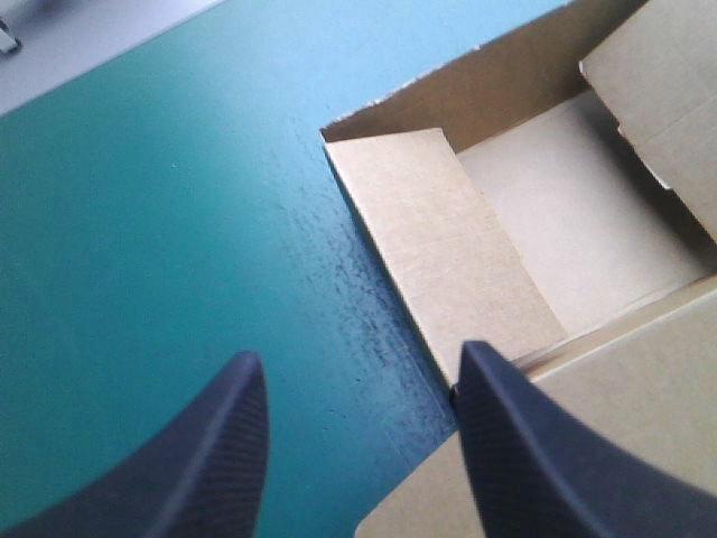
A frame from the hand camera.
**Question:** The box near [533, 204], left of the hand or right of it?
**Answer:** right

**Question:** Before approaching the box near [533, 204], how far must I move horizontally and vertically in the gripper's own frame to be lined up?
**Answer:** right: 14.6cm, down: 5.9cm

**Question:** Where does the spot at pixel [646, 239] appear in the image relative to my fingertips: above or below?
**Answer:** above

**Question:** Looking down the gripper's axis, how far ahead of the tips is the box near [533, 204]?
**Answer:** approximately 32.6cm

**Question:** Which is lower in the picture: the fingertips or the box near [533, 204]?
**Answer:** the fingertips

